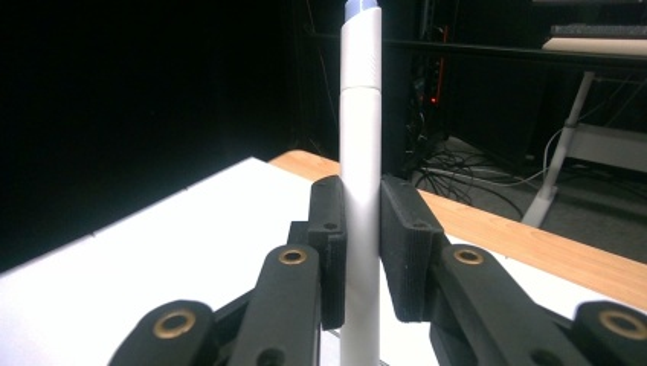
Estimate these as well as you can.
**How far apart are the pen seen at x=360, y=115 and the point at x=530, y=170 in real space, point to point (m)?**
1.839 metres

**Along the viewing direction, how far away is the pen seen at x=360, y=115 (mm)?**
87 millimetres

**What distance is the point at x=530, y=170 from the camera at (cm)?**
162.4 centimetres

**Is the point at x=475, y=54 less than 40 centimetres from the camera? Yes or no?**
No

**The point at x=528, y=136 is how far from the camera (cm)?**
149.5 centimetres

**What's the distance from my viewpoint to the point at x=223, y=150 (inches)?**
40.3 inches

